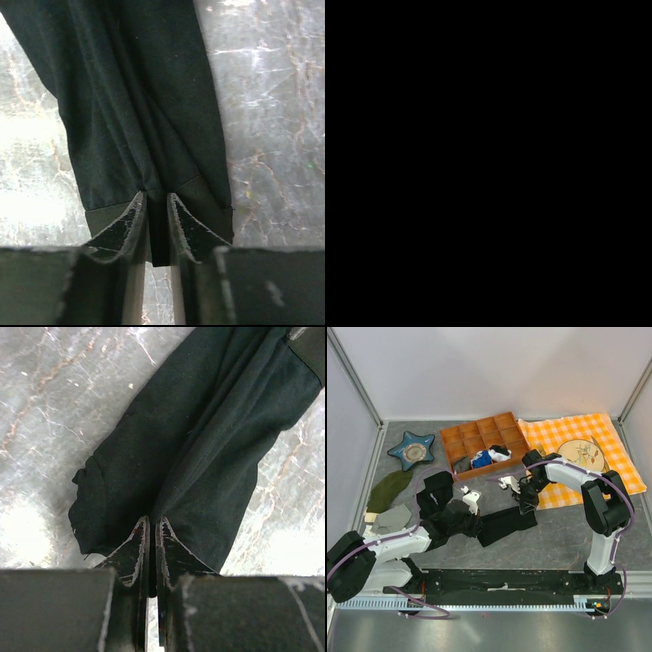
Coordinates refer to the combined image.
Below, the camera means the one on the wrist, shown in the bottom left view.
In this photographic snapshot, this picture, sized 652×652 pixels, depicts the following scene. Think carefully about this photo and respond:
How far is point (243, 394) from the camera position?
17.6cm

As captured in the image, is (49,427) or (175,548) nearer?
(175,548)

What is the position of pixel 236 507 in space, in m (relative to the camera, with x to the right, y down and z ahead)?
(0.054, 0.013, 0.195)

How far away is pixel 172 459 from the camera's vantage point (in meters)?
0.174

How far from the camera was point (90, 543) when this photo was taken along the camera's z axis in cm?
15.7

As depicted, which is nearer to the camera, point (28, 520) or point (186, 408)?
point (28, 520)

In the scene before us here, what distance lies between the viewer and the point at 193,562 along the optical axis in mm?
84

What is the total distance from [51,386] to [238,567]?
0.594 feet

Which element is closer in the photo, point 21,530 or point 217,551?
point 21,530

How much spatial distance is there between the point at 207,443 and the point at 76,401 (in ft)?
0.276

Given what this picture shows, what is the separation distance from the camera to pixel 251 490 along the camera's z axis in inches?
7.98

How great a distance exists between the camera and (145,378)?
174 mm

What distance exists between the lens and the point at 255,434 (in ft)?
0.634

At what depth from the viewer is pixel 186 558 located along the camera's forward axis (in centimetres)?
8.9

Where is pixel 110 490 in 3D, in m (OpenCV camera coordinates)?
(-0.031, 0.001, 0.160)

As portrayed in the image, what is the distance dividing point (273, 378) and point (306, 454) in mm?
72

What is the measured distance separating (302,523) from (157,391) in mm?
161
